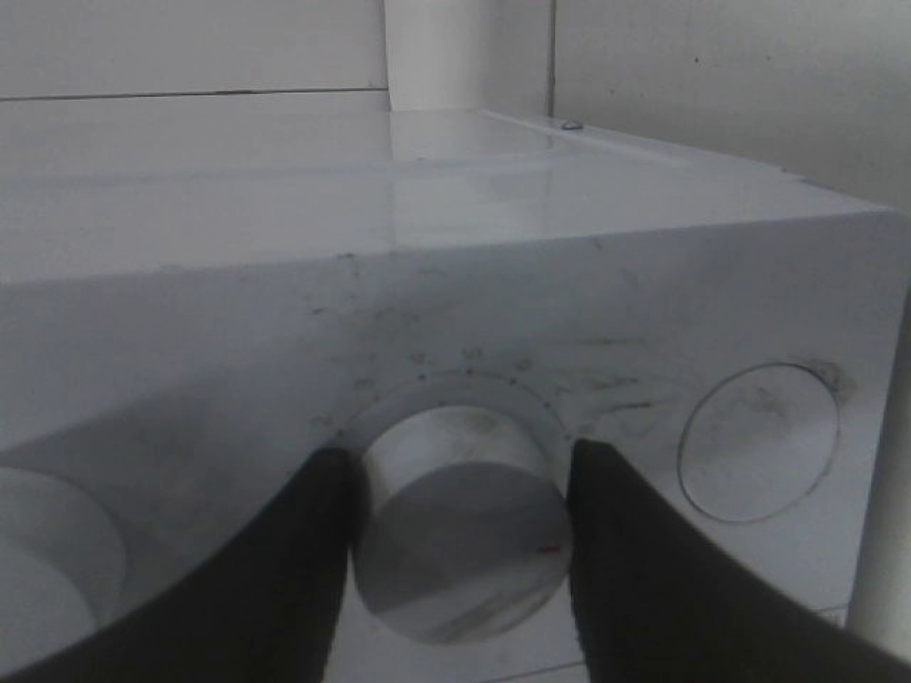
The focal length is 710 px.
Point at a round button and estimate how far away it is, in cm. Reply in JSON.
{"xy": [757, 447], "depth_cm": 14.2}
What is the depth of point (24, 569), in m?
0.100
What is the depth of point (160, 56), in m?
0.825
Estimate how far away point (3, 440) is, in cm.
11.0
